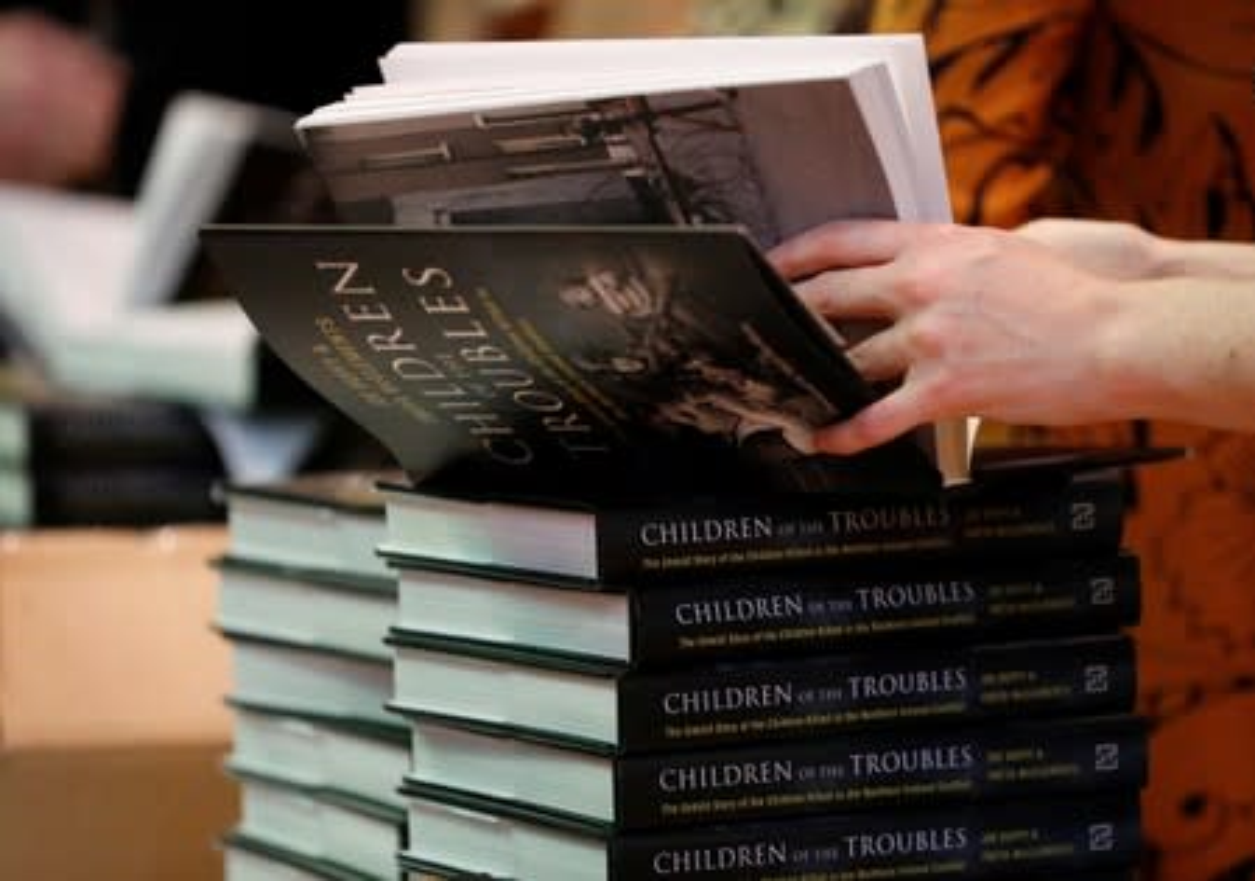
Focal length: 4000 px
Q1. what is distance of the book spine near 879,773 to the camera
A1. 4.6 ft

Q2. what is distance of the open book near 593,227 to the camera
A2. 4.3 ft

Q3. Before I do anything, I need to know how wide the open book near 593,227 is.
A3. 0.5 ft

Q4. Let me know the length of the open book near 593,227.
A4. 0.8 ft

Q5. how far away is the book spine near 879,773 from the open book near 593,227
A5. 0.8 ft

